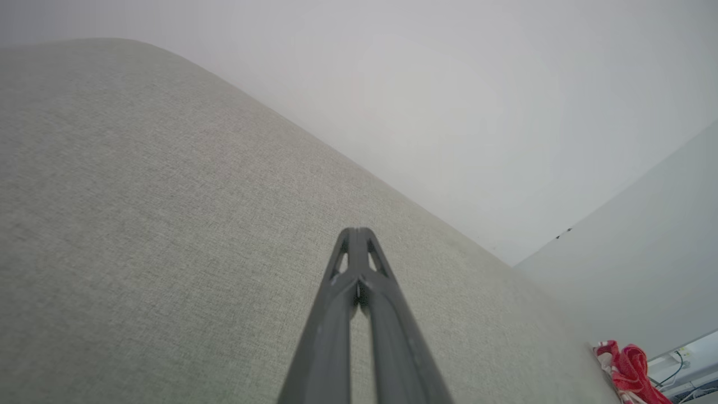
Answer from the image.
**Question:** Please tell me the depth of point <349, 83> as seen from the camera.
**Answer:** 23.4 inches

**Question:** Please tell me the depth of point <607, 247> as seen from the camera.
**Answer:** 30.2 inches

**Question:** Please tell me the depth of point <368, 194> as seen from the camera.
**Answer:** 15.9 inches

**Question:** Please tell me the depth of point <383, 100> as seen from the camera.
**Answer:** 24.0 inches

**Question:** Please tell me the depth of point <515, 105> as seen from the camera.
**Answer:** 23.7 inches

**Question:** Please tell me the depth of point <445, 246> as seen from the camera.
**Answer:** 16.5 inches

